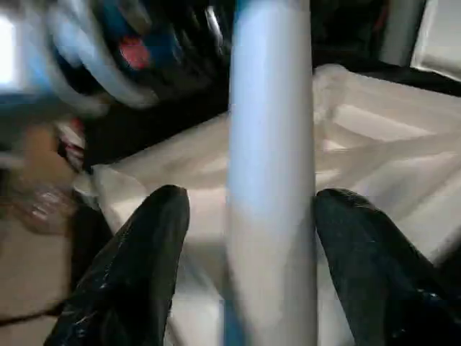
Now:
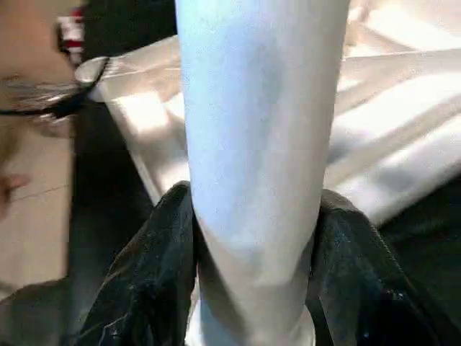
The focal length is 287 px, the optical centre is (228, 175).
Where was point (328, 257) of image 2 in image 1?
on the gripper
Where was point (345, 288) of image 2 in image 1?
on the gripper
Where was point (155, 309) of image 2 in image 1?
on the gripper
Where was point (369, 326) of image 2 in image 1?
on the gripper
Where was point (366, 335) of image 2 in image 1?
on the gripper
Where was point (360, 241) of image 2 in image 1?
on the gripper
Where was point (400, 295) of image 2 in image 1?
on the gripper
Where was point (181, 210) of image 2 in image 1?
on the gripper
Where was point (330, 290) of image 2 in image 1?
on the gripper
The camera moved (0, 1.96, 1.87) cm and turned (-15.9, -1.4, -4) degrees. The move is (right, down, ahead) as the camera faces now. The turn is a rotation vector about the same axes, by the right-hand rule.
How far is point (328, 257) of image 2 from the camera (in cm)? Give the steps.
Match in image 1: it moves with the camera, so can't triangulate
Estimated depth ~ 8.4 cm
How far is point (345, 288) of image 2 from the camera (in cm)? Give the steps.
Match in image 1: it moves with the camera, so can't triangulate
Estimated depth ~ 7.4 cm
